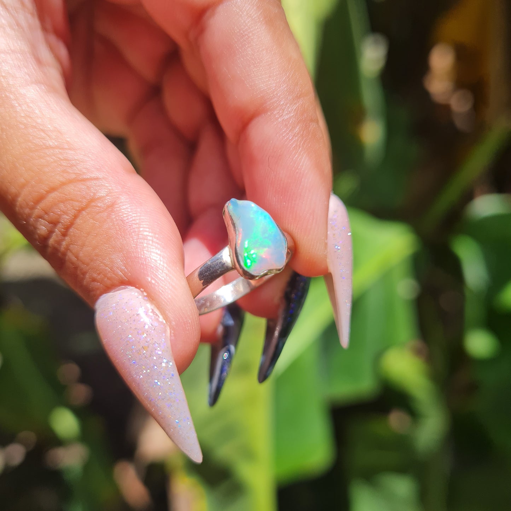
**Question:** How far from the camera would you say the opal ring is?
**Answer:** 10.1 centimetres

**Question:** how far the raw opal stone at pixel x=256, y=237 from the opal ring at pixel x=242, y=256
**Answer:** 0.4 centimetres

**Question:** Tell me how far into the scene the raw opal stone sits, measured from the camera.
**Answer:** 10.2 centimetres

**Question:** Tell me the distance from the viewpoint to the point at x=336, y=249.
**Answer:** 11.8 centimetres

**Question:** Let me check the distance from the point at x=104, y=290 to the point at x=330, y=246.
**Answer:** 4.1 centimetres

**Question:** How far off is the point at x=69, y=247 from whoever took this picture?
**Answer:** 10.0 centimetres

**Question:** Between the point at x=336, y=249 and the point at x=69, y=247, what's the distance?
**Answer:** 4.6 centimetres

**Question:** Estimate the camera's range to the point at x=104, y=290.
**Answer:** 10.0 centimetres

